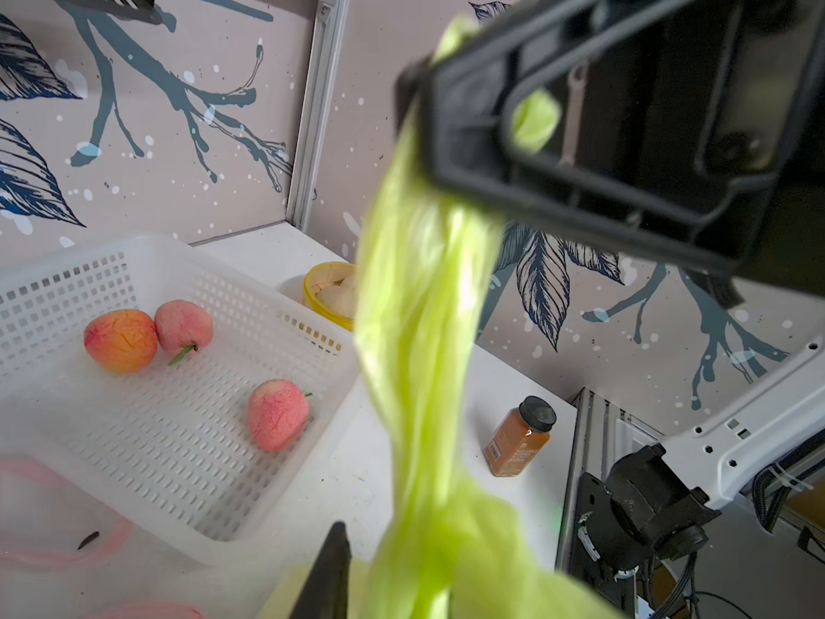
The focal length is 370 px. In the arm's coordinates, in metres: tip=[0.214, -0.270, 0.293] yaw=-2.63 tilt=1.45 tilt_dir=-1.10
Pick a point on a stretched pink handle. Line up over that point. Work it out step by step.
Stretched pink handle: at (138, 610)
Going straight down, the gripper lands at: (384, 534)
Gap right in the picture ~ -0.109 m
Gap up in the picture ~ 0.071 m (measured parallel to the ground, though from here the point appears below the landing spot)
Picture right, in the arm's axes = (cos(yaw), sin(yaw)) = (cos(-2.63), sin(-2.63)) = (-0.872, -0.490)
Picture up, in the arm's axes = (-sin(yaw), cos(yaw)) = (0.490, -0.872)
Move = gap right * picture right + gap up * picture up = -0.109 * (-0.872, -0.490) + 0.071 * (0.490, -0.872) = (0.130, -0.009) m
Target = tip + move = (0.214, -0.270) + (0.130, -0.009) = (0.344, -0.279) m
Distance to move = sqrt(0.130**2 + (-0.009)**2) = 0.130 m
Lined up to begin with (within 0.02 m)? 0.130 >= 0.02, so no
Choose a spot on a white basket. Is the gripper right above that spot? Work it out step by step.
White basket: at (145, 435)
Going straight down, the gripper lands at: (384, 534)
Gap right in the picture ~ -0.172 m
Gap up in the picture ~ 0.207 m
Picture right, in the arm's axes = (cos(yaw), sin(yaw)) = (cos(-2.63), sin(-2.63)) = (-0.872, -0.490)
Picture up, in the arm's axes = (-sin(yaw), cos(yaw)) = (0.490, -0.872)
Move = gap right * picture right + gap up * picture up = -0.172 * (-0.872, -0.490) + 0.207 * (0.490, -0.872) = (0.251, -0.096) m
Target = tip + move = (0.214, -0.270) + (0.251, -0.096) = (0.465, -0.366) m
Distance to move = sqrt(0.251**2 + (-0.096)**2) = 0.269 m
Lined up (within 0.02 m)? 0.269 >= 0.02, so no
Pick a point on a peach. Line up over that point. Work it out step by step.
Peach: at (119, 334)
Going straight down, the gripper lands at: (384, 534)
Gap right in the picture ~ -0.227 m
Gap up in the picture ~ 0.271 m
Picture right, in the arm's axes = (cos(yaw), sin(yaw)) = (cos(-2.63), sin(-2.63)) = (-0.872, -0.490)
Picture up, in the arm's axes = (-sin(yaw), cos(yaw)) = (0.490, -0.872)
Move = gap right * picture right + gap up * picture up = -0.227 * (-0.872, -0.490) + 0.271 * (0.490, -0.872) = (0.331, -0.125) m
Target = tip + move = (0.214, -0.270) + (0.331, -0.125) = (0.545, -0.395) m
Distance to move = sqrt(0.331**2 + (-0.125)**2) = 0.354 m
Lined up to begin with (within 0.02 m)? 0.354 >= 0.02, so no
